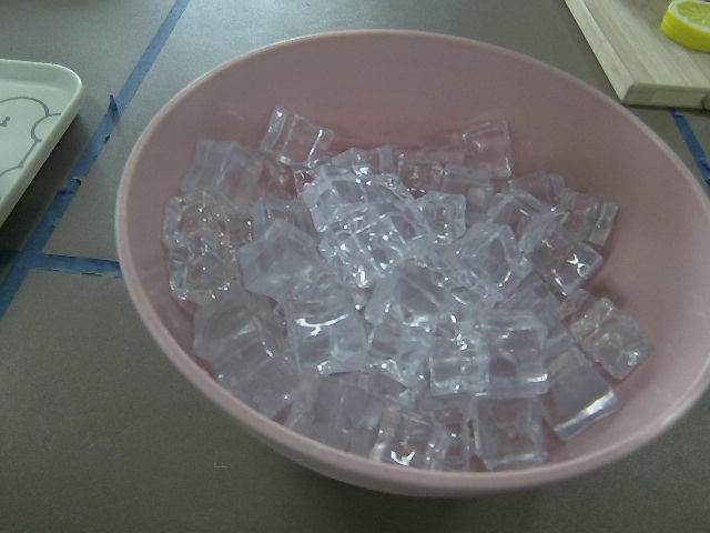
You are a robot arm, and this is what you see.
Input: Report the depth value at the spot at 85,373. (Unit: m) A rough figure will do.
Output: 0.23 m
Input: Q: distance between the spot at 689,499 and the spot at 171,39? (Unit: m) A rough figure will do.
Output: 0.43 m
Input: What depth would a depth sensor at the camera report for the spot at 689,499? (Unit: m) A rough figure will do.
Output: 0.21 m
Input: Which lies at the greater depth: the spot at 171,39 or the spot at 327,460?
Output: the spot at 171,39
